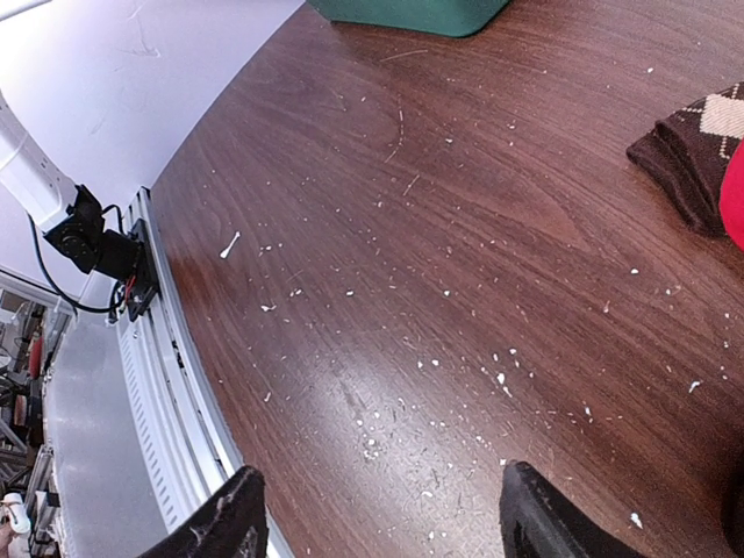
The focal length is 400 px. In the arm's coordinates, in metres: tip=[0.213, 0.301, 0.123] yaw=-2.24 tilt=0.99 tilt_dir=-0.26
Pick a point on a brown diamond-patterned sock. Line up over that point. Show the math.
Brown diamond-patterned sock: pixel (686, 154)
Spot straight below the gripper: (501, 466)
Offset right in the picture ≈ 0.136 m
Offset up in the picture ≈ 0.134 m
Picture right, in the arm's axes = (cos(yaw), sin(yaw)) = (cos(-2.24), sin(-2.24)) = (-0.620, -0.784)
Picture up, in the arm's axes = (-sin(yaw), cos(yaw)) = (0.784, -0.620)
Move = offset right × picture right + offset up × picture up = 0.136 × (-0.620, -0.784) + 0.134 × (0.784, -0.620) = (0.021, -0.190) m
Goal = tip + move = (0.213, 0.301) + (0.021, -0.190) = (0.234, 0.111) m
Length of the move = √(0.021² + (-0.190)²) = 0.191 m
Lined up already (within 0.02 m)? 0.191 ≥ 0.02, so no
